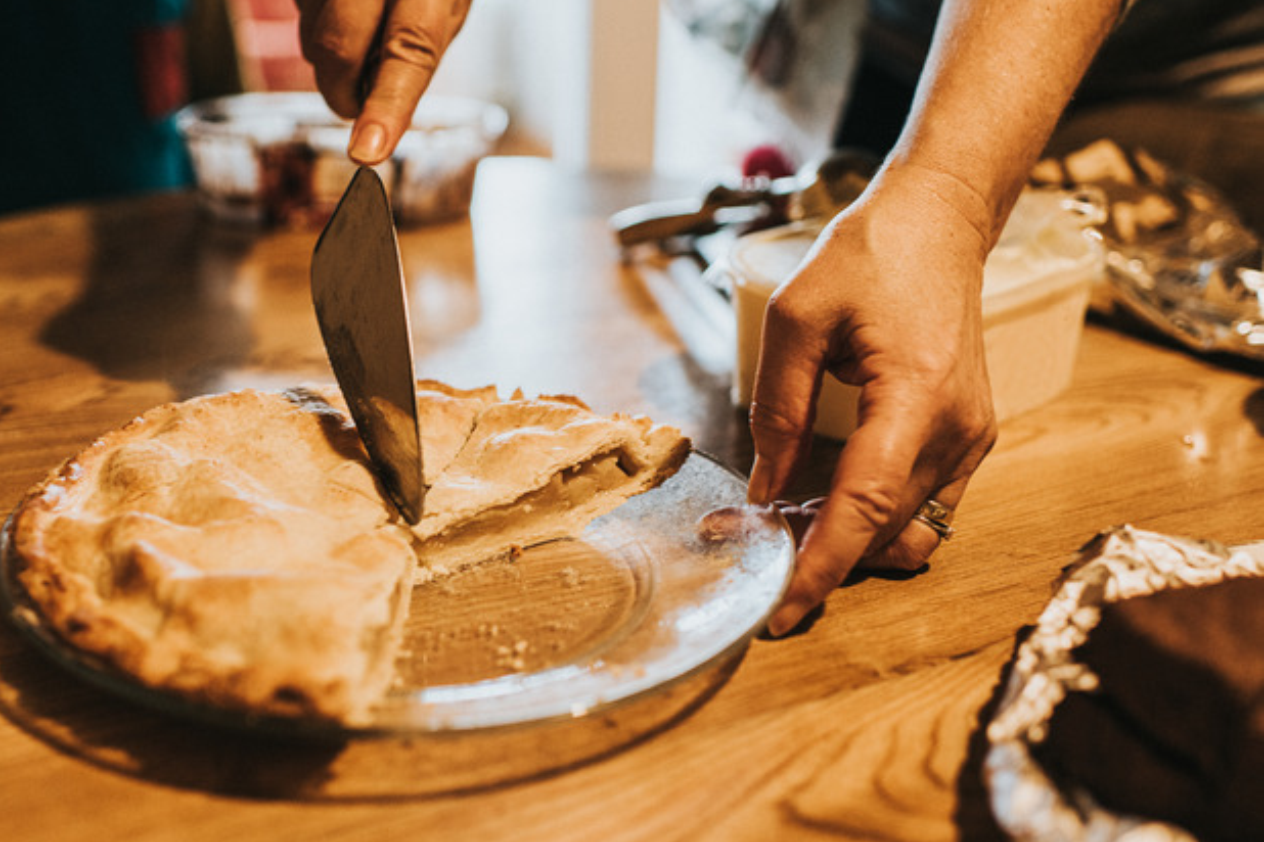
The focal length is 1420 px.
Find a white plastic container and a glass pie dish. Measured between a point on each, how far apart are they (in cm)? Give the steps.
White plastic container: at (1011, 305), depth ≈ 55.8 cm
Glass pie dish: at (534, 620), depth ≈ 43.6 cm
Difference in the image plane ≈ 22.2 cm
Depth difference = 55.8 - 43.6 = 12.2 cm
Straight-line distance = sqrt(difference in the image plane^2 + depth difference^2) = sqrt(22.2^2 + 12.2^2) = 25.3 cm
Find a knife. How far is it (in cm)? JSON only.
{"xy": [369, 334], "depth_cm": 49.9}
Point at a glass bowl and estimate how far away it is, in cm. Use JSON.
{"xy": [318, 166], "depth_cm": 83.7}
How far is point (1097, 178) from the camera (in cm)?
70.2
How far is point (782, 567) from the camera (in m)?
0.427
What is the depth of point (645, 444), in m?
0.504
